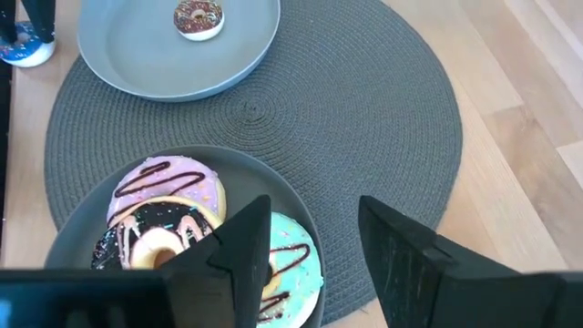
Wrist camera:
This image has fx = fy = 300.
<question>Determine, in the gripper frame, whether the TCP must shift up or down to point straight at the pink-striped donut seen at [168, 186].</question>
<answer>down</answer>
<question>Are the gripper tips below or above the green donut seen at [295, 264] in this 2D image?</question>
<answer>above</answer>
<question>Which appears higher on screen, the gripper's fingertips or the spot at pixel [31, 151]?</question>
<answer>the spot at pixel [31, 151]</answer>
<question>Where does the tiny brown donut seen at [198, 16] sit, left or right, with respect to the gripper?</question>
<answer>left</answer>
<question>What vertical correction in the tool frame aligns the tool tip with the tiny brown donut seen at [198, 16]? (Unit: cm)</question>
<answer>up: 8.9 centimeters</answer>
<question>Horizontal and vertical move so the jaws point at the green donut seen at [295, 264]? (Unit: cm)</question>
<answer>left: 0.8 centimeters / down: 6.6 centimeters</answer>
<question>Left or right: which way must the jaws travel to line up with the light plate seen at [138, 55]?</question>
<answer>left</answer>
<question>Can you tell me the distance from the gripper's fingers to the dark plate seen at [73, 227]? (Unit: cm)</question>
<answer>19.9 centimeters</answer>
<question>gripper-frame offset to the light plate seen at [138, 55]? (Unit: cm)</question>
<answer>left: 15.9 centimeters / up: 5.4 centimeters / forward: 20.8 centimeters</answer>
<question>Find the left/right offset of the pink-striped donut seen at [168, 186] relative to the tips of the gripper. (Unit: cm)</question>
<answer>left: 9.6 centimeters</answer>
